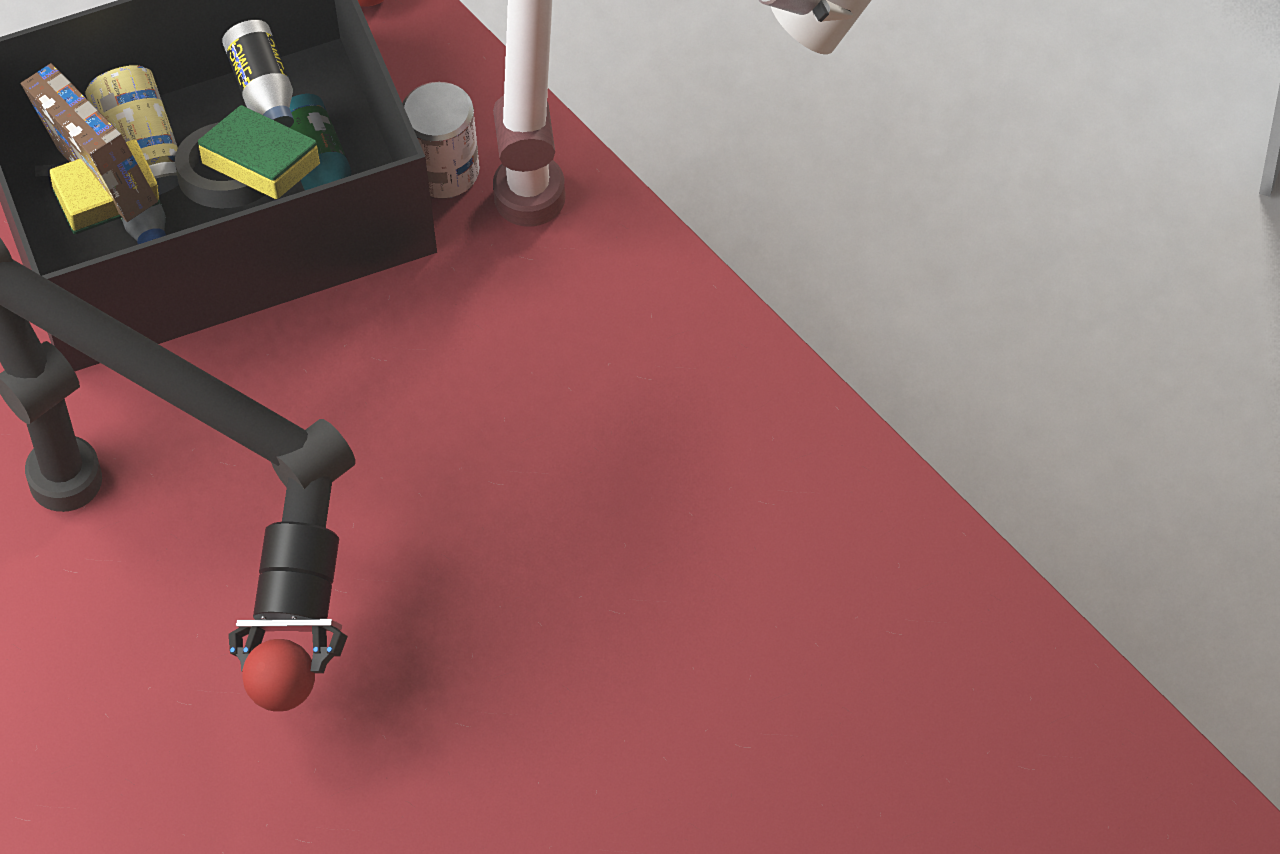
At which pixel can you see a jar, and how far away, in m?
[138,117], 4.001 m

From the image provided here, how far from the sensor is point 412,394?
3.97m

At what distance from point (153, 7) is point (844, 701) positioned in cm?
101.2

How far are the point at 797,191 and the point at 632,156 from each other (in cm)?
20.9

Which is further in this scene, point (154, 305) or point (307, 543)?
point (154, 305)

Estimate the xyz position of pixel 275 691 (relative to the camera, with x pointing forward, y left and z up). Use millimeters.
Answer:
(3676, 338, -245)

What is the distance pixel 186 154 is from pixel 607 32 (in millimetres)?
1095

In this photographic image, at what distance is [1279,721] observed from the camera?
4454mm

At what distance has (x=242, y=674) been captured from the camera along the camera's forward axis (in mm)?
3702

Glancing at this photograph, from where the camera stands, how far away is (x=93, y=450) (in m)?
3.91

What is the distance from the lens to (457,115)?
4.01 meters

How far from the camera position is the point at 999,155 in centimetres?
486.7

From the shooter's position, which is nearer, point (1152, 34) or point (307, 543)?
point (307, 543)

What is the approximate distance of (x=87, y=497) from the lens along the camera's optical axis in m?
3.90

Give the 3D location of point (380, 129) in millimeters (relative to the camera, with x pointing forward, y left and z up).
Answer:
(4130, 270, 310)

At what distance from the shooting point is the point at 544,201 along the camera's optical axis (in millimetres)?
4048

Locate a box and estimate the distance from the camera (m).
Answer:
[89,140], 3.886 m

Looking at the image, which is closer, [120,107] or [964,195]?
[120,107]

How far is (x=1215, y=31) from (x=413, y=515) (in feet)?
5.02
